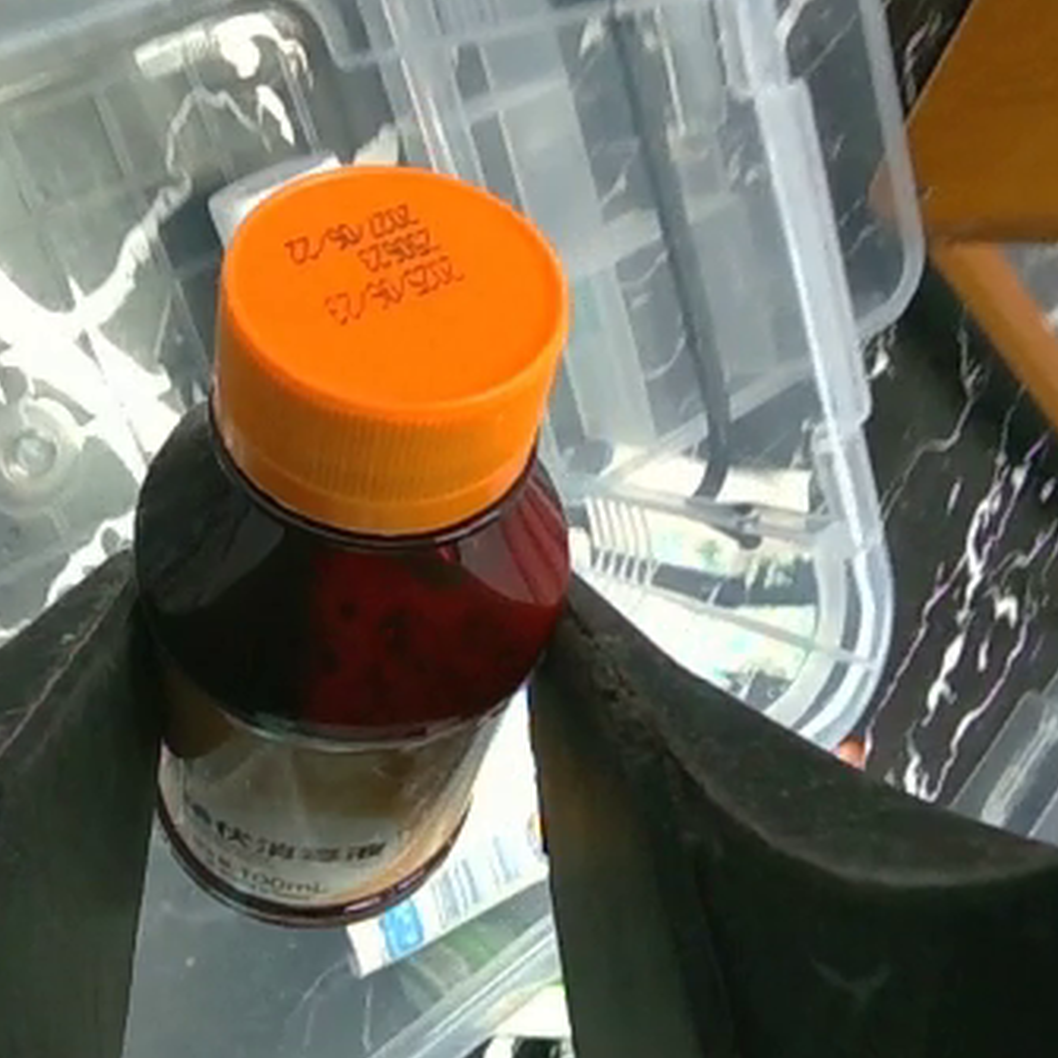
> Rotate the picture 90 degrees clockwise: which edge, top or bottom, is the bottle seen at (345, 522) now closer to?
top
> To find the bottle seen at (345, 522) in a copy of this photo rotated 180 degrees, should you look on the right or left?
right
